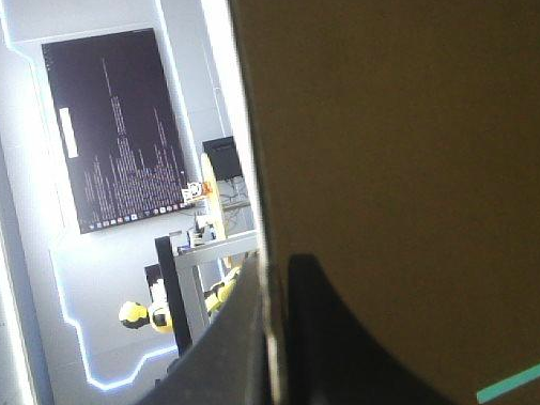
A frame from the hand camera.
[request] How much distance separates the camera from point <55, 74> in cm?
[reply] 322 cm
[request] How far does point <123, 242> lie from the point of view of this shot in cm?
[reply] 335 cm
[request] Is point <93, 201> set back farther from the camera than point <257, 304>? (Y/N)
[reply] Y
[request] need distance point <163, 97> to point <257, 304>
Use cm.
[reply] 338 cm
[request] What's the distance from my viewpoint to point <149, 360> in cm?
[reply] 342 cm
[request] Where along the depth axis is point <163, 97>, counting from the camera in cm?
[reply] 334 cm
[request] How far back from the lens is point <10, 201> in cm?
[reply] 320 cm
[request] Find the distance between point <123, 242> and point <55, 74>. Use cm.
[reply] 112 cm
